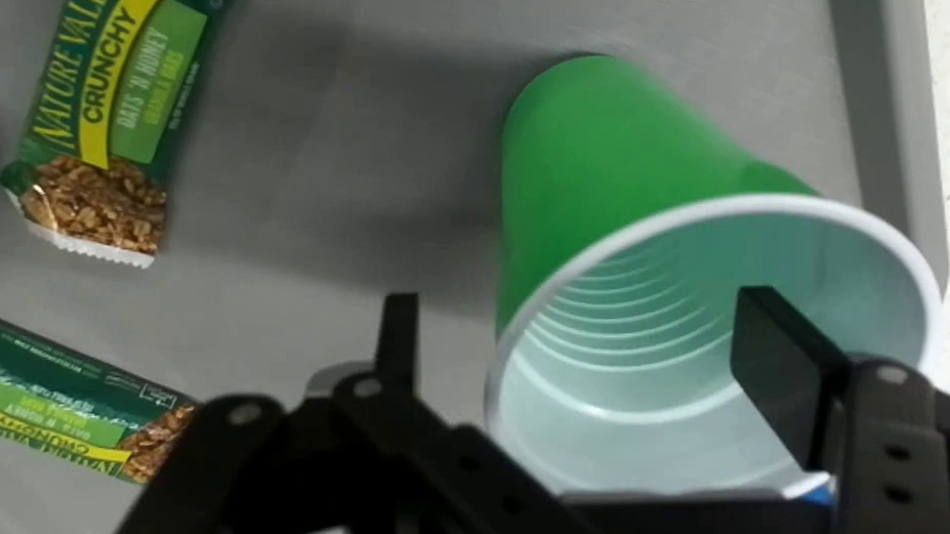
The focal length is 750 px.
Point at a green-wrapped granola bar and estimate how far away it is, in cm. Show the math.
Position in the image: (27, 389)
Opposite edges: (13, 440), (54, 344)
Size in pixels = √((54 − 13)² + (440 − 344)²) = 104 px
Real size ≈ 4.0 cm
Depth = focal length × real size / size in pixels = 750 × 4.0 / 104 = 28.8 cm
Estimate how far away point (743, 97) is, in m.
0.25
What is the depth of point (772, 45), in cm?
23.8
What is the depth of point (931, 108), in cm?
23.4
